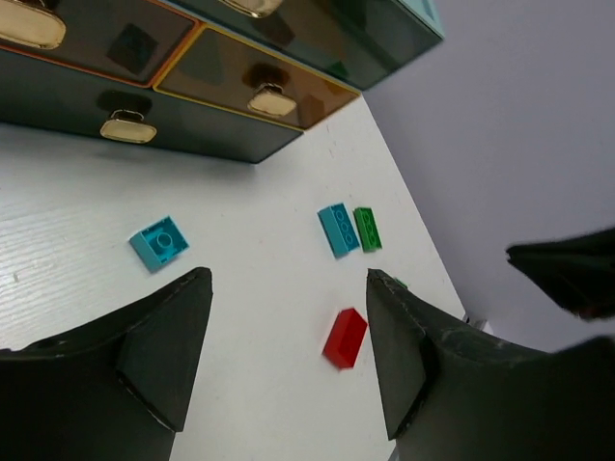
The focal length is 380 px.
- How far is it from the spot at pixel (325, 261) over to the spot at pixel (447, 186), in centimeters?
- Roughly 36.8 centimeters.
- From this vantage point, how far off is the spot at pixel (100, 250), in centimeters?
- Roughly 28.8 centimeters.
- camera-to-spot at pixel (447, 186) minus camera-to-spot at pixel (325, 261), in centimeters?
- Roughly 24.7 centimeters.
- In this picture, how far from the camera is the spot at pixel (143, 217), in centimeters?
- Roughly 32.2 centimeters.
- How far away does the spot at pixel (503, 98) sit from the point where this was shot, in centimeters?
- Roughly 63.0 centimeters.
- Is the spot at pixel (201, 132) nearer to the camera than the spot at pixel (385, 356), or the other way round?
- The spot at pixel (385, 356).
